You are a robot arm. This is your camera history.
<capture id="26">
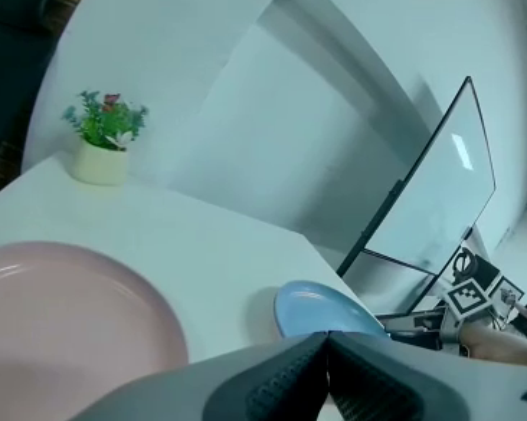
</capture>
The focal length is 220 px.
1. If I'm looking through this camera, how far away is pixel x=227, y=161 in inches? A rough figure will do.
32
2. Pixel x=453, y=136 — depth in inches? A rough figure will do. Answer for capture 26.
28
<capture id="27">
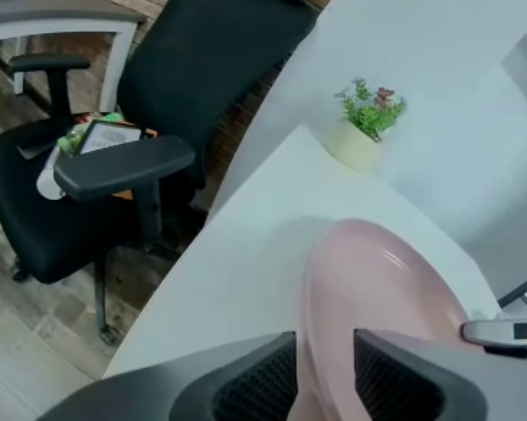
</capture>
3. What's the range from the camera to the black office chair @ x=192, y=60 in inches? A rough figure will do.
21
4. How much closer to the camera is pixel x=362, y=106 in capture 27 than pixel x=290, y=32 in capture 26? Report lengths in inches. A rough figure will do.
11
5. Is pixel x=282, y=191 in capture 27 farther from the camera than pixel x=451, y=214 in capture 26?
no
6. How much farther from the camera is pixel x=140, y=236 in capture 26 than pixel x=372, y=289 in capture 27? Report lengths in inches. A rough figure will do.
8
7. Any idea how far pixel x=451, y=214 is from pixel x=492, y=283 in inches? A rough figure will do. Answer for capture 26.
63
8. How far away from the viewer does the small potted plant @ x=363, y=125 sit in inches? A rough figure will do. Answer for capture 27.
15
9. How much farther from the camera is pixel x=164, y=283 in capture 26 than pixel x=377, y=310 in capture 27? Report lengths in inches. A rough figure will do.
6
